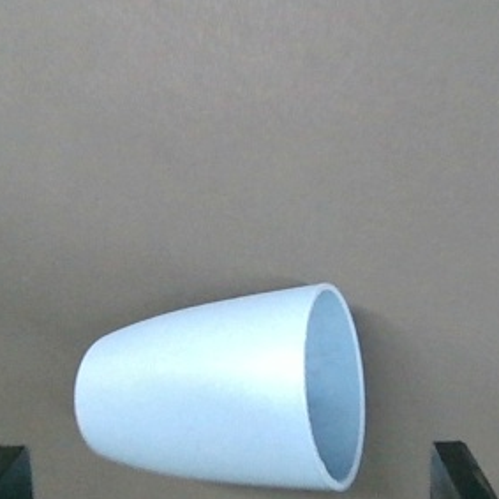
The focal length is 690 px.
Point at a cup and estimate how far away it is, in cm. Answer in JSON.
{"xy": [238, 390], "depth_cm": 24.2}
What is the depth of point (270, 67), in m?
0.31
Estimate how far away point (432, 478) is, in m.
0.15
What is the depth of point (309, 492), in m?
0.31
